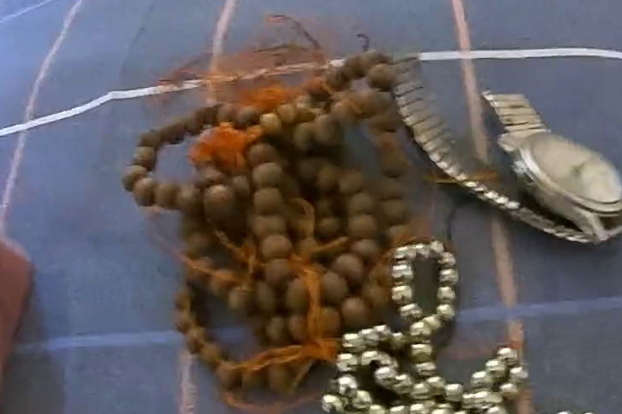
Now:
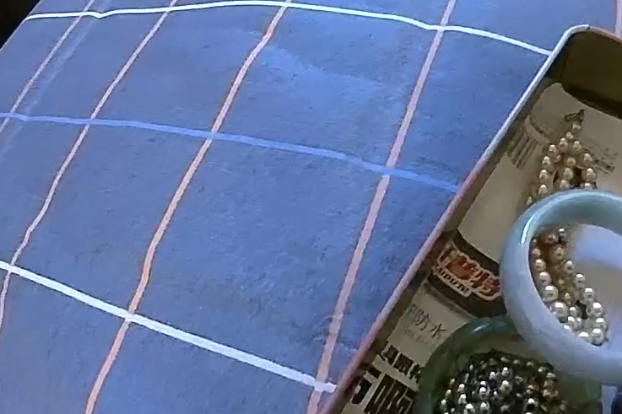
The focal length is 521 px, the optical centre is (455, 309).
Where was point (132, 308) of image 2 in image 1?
out of view
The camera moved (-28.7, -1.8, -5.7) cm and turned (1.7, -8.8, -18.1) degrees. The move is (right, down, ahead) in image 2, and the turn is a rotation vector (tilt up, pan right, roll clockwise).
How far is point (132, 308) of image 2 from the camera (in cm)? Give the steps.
In image 1: out of view, so can't triangulate
Depth ≈ 18.6 cm
